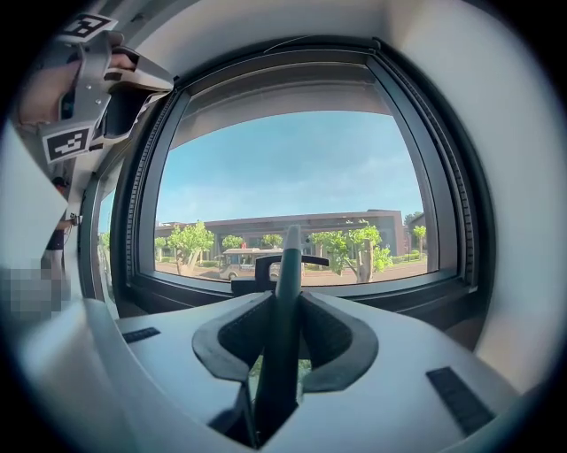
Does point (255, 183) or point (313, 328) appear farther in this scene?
point (255, 183)

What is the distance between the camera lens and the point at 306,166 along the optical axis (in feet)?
1.366

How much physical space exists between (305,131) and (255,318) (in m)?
0.540

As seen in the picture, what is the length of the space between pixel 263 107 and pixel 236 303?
24.99 inches

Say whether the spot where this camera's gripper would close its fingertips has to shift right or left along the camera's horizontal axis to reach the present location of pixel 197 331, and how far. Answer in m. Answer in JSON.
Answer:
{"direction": "left", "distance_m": 0.033}

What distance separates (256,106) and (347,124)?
0.365 meters

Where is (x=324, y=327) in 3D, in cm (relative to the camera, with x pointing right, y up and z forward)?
(2.4, -6.2, 7.1)

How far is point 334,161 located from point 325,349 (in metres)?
0.474

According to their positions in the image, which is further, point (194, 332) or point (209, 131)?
point (209, 131)

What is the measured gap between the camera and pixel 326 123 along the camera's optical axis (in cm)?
40.7

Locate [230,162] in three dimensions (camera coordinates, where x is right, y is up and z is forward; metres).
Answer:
(-0.205, 0.244, 0.447)

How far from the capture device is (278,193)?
1.407ft

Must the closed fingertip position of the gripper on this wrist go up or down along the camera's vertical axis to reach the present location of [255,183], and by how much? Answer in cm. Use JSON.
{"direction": "up", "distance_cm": 20.6}

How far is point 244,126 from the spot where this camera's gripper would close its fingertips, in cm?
58.4

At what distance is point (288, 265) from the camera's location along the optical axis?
11.8cm

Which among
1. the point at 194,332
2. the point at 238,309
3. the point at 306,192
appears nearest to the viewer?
the point at 194,332

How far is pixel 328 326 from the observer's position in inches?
2.68

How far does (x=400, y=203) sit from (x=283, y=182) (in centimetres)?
41.0

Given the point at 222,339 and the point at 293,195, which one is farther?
the point at 293,195

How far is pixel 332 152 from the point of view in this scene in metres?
0.407

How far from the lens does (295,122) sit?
421mm

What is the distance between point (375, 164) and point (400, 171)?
10.6 centimetres

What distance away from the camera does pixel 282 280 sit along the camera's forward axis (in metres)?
0.110

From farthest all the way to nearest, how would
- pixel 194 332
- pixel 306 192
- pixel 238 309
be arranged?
pixel 306 192
pixel 238 309
pixel 194 332

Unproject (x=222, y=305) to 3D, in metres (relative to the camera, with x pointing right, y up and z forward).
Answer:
(-0.040, -0.049, 0.073)

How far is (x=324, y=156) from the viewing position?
0.411 m

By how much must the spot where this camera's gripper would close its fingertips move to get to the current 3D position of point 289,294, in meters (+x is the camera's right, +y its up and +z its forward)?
(0.010, -0.001, -0.004)
